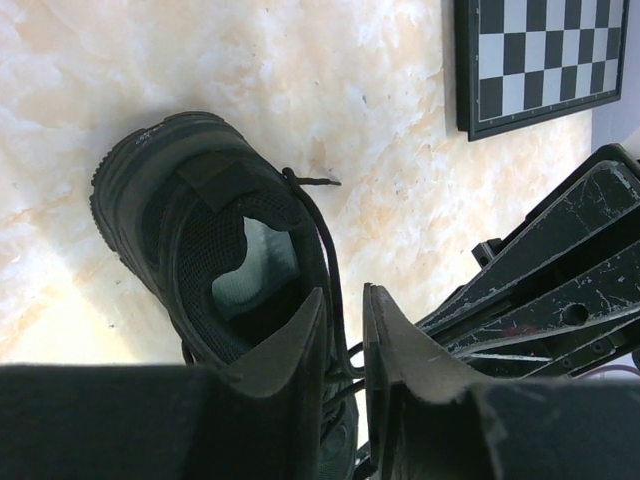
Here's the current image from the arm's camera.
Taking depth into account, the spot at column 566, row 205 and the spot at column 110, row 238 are 21.6 centimetres apart.
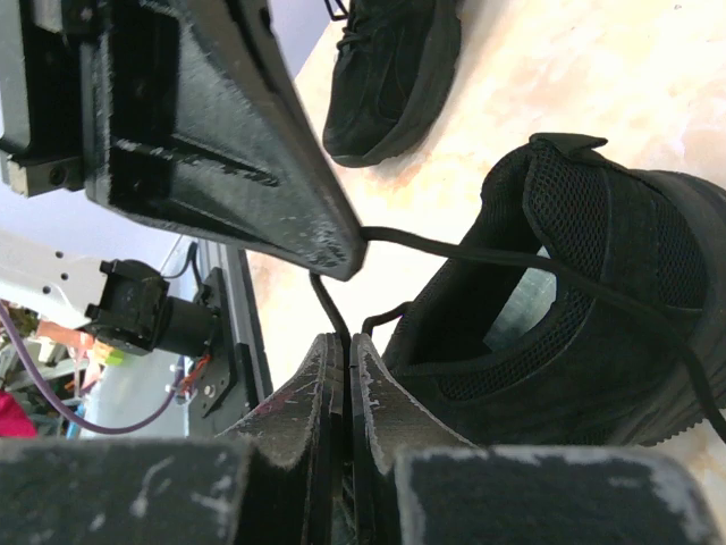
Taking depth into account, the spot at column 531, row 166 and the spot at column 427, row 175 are 23.3 centimetres apart.
